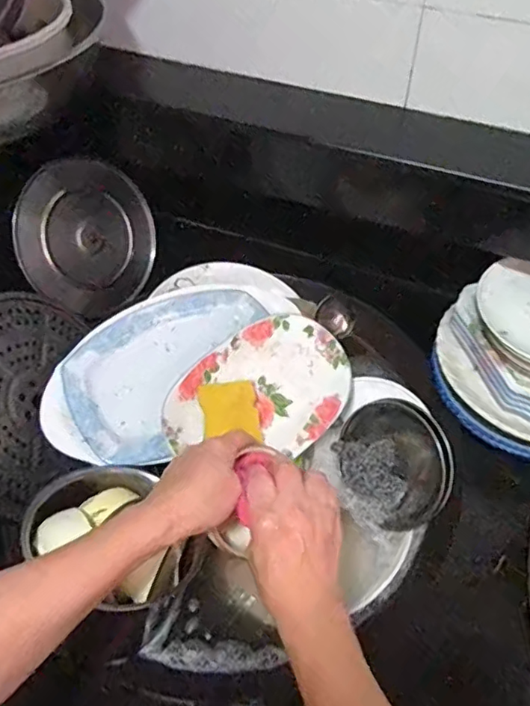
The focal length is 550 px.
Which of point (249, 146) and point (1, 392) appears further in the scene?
point (249, 146)

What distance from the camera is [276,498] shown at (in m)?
0.48

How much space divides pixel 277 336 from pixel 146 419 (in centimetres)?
19.4

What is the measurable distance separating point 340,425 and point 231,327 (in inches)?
7.57

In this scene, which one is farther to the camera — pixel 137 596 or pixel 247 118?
pixel 247 118

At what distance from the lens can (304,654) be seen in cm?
41.7

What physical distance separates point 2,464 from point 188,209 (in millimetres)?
427

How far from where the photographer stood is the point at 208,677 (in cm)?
56.8

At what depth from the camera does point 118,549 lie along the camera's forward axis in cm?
42.4

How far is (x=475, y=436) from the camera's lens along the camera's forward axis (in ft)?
2.20

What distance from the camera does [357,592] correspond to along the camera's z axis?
2.008ft

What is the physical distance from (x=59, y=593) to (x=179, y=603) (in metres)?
0.24

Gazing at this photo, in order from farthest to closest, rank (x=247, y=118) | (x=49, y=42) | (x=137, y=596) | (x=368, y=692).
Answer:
1. (x=247, y=118)
2. (x=49, y=42)
3. (x=137, y=596)
4. (x=368, y=692)

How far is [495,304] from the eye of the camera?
2.164ft

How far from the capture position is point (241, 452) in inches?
21.03

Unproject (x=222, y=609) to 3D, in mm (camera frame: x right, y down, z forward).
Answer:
(-45, 271, 602)

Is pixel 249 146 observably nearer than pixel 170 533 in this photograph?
No

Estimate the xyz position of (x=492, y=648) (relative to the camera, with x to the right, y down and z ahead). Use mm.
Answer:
(231, 300, 568)

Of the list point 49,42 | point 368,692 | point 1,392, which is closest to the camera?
point 368,692

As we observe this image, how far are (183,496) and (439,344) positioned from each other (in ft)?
1.29

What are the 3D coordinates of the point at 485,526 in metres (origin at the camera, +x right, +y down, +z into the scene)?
(0.251, 0.197, 0.630)

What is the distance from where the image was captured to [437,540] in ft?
2.10

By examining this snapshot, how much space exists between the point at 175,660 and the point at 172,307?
0.40 meters
